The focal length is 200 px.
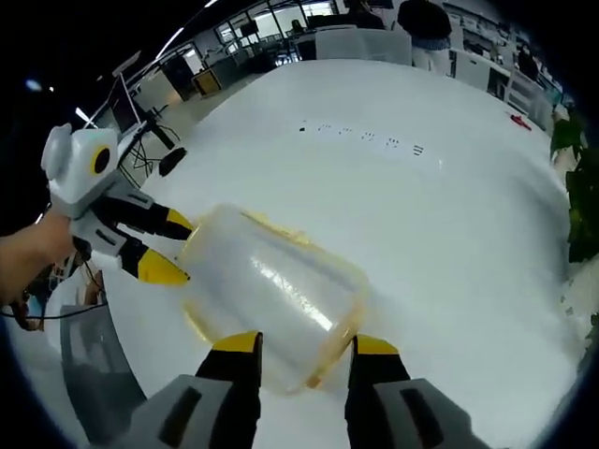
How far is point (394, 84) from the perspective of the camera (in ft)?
1.203

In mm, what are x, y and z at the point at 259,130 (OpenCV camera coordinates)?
(-90, -238, 379)

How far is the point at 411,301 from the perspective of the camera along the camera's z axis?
0.170m

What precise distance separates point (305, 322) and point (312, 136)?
11.91 inches

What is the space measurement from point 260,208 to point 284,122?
0.229 meters

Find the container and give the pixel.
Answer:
[267, 290]

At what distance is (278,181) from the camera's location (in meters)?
0.288

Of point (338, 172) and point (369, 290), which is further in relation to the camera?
point (338, 172)

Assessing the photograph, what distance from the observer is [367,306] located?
0.590 feet

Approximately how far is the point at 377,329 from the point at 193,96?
649.4cm

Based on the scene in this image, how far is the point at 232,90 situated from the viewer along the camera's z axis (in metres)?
2.992

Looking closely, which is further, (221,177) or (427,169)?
(221,177)

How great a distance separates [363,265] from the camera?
20.2 centimetres

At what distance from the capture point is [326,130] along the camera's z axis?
31.8 centimetres

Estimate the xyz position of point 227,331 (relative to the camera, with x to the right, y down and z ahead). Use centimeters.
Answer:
(-7.9, 10.0, 18.7)

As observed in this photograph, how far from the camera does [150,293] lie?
0.887ft

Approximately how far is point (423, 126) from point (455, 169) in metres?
0.117

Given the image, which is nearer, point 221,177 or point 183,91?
point 221,177
